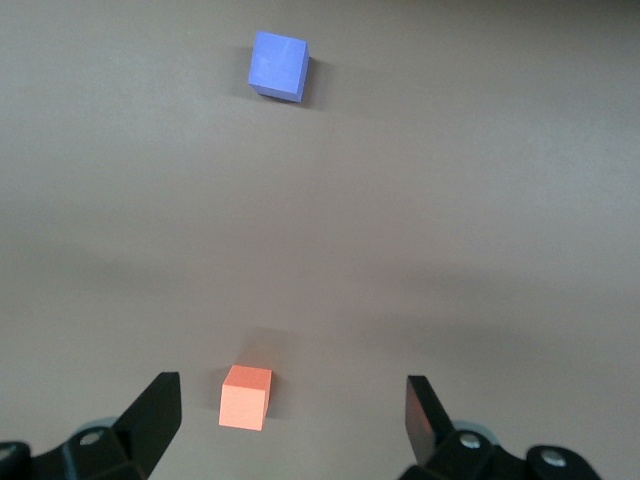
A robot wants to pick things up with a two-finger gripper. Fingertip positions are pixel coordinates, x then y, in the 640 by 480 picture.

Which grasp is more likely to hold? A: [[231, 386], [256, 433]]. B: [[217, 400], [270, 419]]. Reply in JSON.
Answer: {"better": "B", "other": "finger_hits_object"}

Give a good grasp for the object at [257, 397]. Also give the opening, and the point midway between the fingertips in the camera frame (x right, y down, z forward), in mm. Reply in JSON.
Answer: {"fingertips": [[218, 391], [274, 399]], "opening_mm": 82, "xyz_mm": [-110, 224, 559]}

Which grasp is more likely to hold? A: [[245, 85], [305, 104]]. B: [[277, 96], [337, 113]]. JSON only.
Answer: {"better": "A", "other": "finger_hits_object"}

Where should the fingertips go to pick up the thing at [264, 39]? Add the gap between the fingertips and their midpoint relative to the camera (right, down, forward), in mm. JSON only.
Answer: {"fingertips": [[248, 62], [312, 77]], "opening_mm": 82, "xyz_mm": [-52, -213, 479]}

